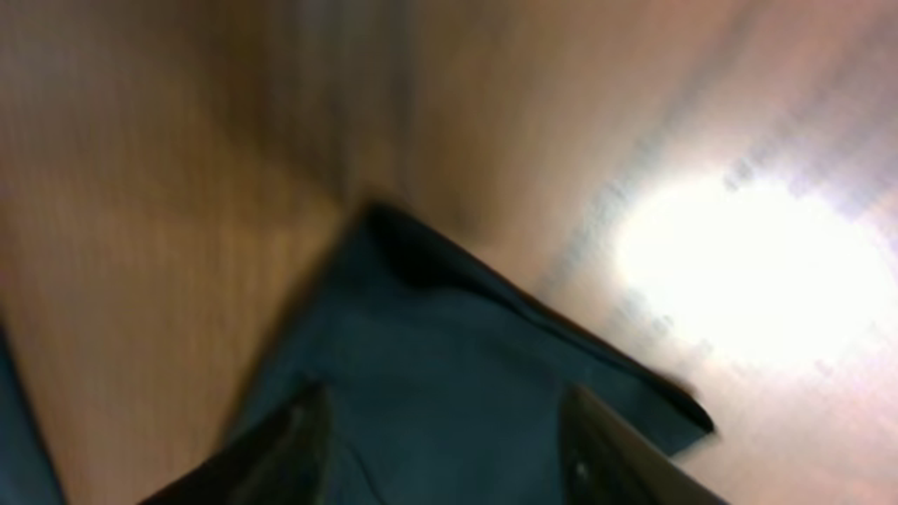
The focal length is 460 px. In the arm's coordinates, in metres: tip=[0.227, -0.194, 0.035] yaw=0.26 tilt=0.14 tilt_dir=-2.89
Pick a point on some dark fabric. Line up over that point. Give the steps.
Dark fabric: at (35, 484)
Where the gripper would land: (467, 300)
Offset right in the image ≈ -0.212 m
Offset up in the image ≈ -0.129 m
Image right, in the arm's axes = (cos(yaw), sin(yaw)) = (cos(0.26), sin(0.26)) = (0.966, 0.257)
Image up, in the arm's axes = (-sin(yaw), cos(yaw)) = (-0.257, 0.966)
Move = offset right × image right + offset up × image up = -0.212 × (0.966, 0.257) + (-0.129) × (-0.257, 0.966) = (-0.172, -0.179) m
New position = tip + move = (0.227, -0.194) + (-0.172, -0.179) = (0.055, -0.373) m
Length of the move = √((-0.172)² + (-0.179)²) = 0.248 m
Lined up already (within 0.02 m)? 0.248 ≥ 0.02, so no
